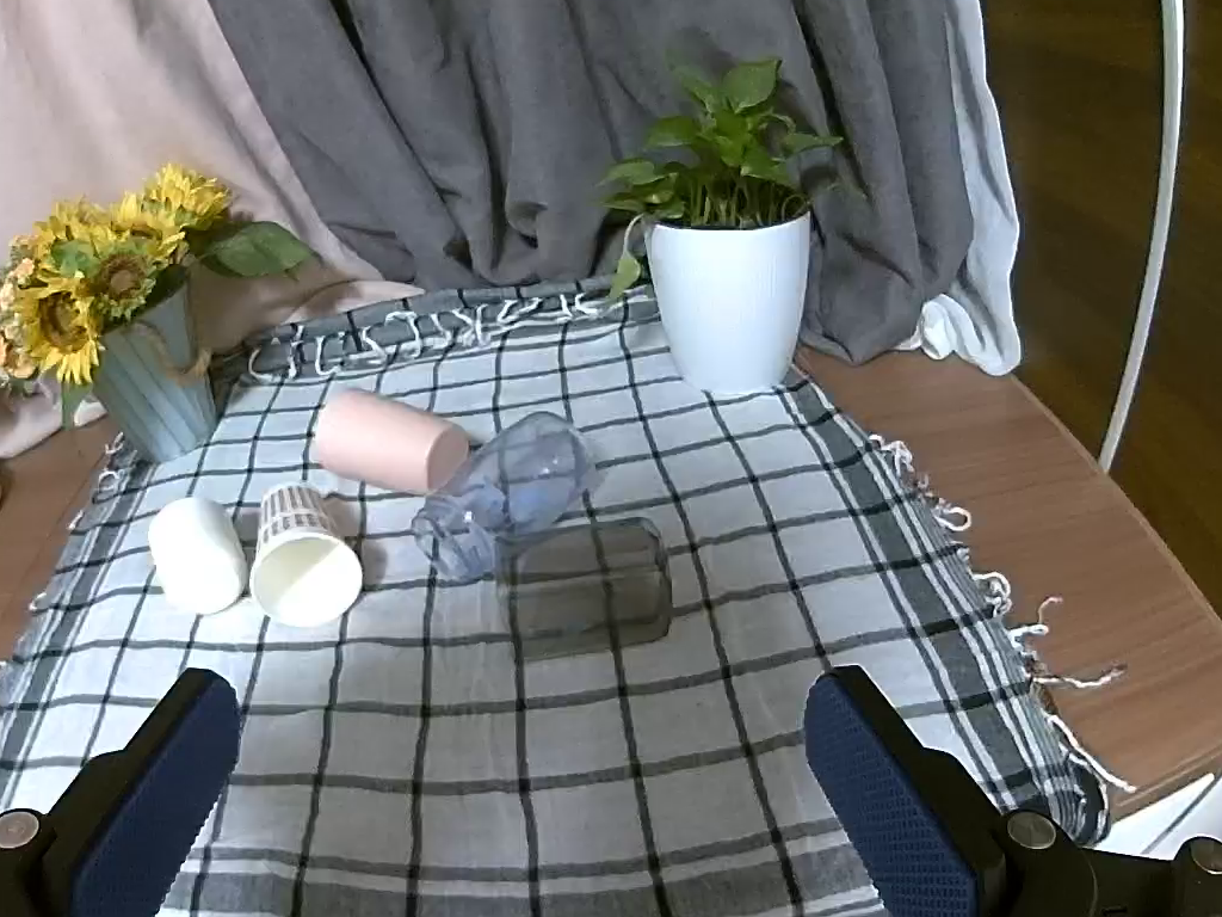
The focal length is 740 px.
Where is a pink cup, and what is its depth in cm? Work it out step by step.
Pixel: (366, 437)
Edge pixels: (377, 485), (403, 404)
Apparent size = √((403 - 377)² + (485 - 404)²) = 85 px
Actual size ≈ 6.4 cm
Depth = focal length × actual size / apparent size = 740 × 6.4 / 85 = 55.7 cm
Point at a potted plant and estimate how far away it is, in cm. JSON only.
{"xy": [718, 199], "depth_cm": 54.5}
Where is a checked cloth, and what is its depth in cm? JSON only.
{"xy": [446, 825], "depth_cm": 33.8}
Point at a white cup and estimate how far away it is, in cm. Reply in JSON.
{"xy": [307, 577], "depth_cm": 46.3}
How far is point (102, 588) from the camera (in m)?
0.536
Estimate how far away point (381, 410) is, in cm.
55.5
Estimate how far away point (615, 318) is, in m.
0.737
